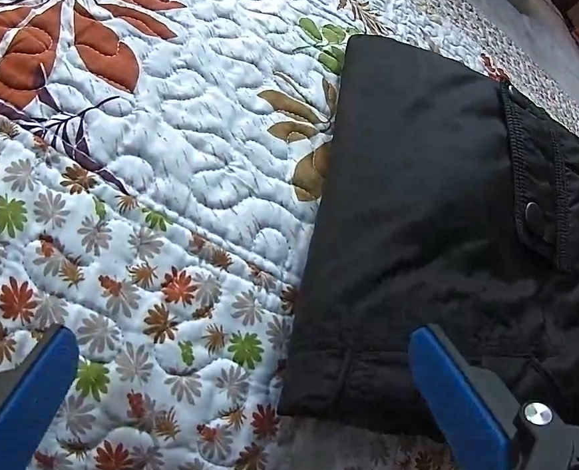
Which would the camera see as farther away: the spot at <175, 325> or the spot at <471, 18>? Answer in a sentence.

Between the spot at <175, 325> and the spot at <471, 18>, the greater distance from the camera belongs to the spot at <471, 18>.

Range to the quilt @ <42, 153>? [centimeters] Answer in a sentence.

The quilt @ <42, 153> lies at roughly 12.4 cm from the camera.

Estimate the distance between the camera and the spot at <306, 464>. [centimeters] Answer in a sentence.

The camera's distance to the spot at <306, 464> comes out to 13.9 cm.

is the spot at <94, 212> nearer to camera compared to the spot at <188, 42>

Yes

how far away is the spot at <299, 58> from the camera in this shot
[centimeters] Answer in a sentence.

In camera coordinates, the spot at <299, 58> has a depth of 23.2 cm.

Work out how far the spot at <349, 301> is from the camera's viewpoint. [centimeters] Answer in a sentence.

The camera sees the spot at <349, 301> at a depth of 15.5 cm.

